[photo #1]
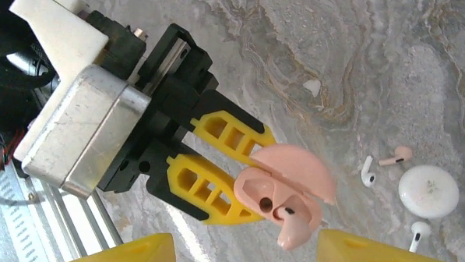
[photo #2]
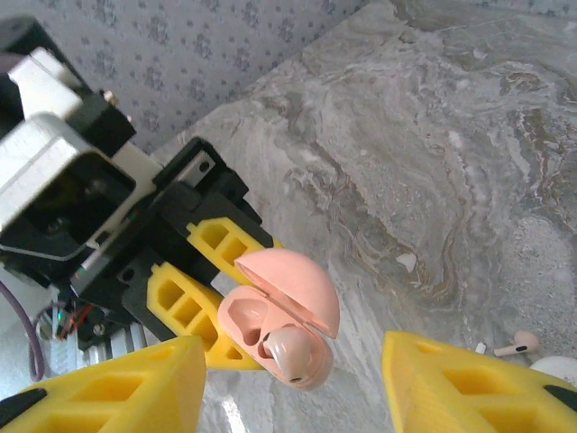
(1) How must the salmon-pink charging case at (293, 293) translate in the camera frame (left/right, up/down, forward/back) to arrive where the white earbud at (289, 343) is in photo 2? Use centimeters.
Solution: left: 0.1, down: 1.6, back: 0.2
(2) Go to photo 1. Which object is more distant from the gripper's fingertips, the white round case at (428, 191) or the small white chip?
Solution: small white chip
